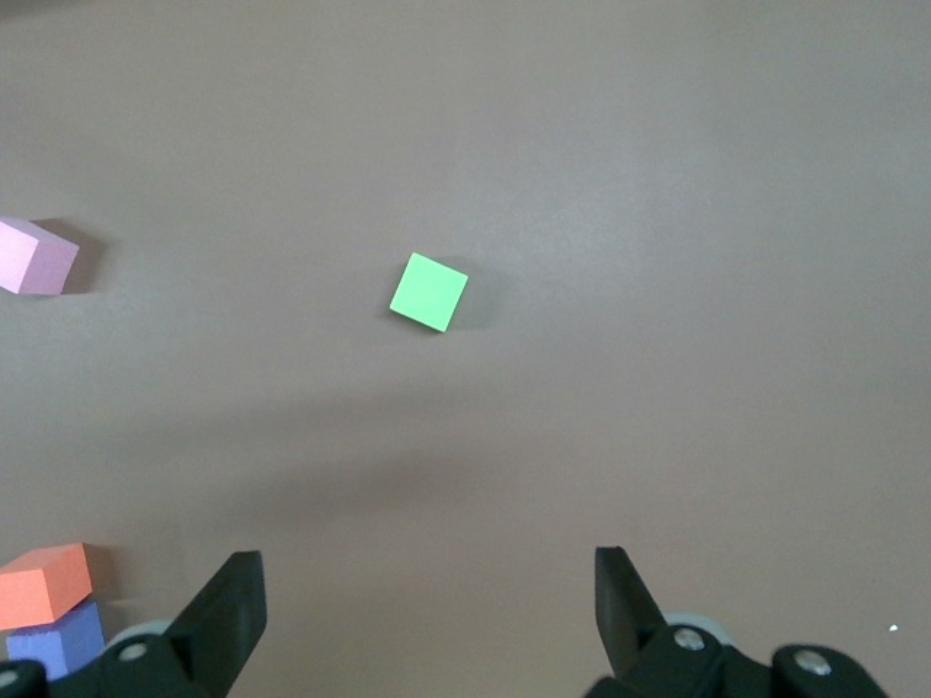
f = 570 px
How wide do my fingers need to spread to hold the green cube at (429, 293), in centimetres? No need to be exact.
6 cm
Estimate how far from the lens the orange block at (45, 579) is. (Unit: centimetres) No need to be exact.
57 cm
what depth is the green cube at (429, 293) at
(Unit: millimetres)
560 mm
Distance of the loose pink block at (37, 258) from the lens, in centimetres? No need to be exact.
56 cm
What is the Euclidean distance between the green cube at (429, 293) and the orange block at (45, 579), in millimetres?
492 mm
